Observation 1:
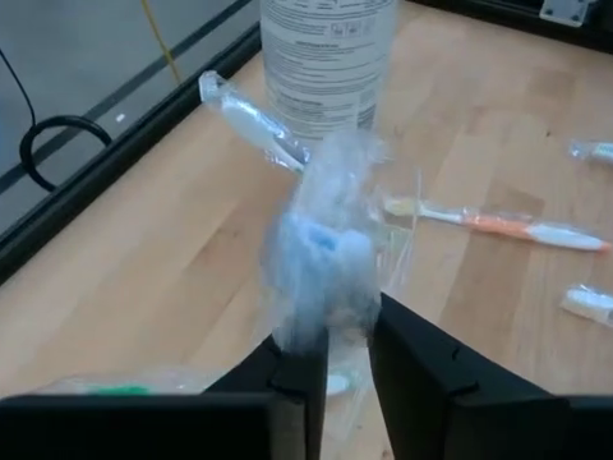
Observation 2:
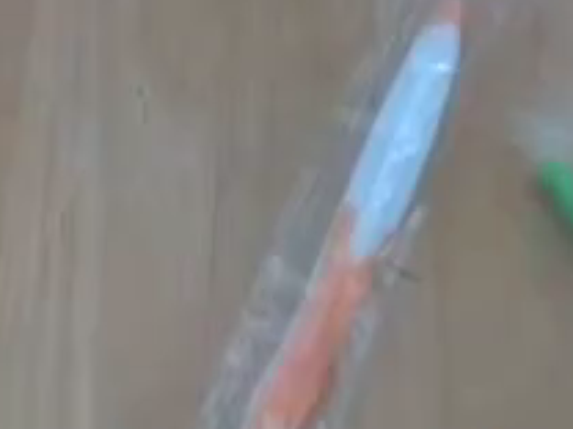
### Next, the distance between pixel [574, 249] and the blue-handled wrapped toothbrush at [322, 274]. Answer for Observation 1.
approx. 32.7 cm

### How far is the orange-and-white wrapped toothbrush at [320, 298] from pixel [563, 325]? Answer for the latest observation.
approx. 4.9 cm

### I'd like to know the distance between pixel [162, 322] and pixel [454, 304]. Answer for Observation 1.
approx. 21.3 cm

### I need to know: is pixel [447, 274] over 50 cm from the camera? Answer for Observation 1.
no

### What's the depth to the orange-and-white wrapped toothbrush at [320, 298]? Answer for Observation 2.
approx. 18.6 cm

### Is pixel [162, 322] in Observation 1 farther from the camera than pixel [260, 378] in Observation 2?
yes

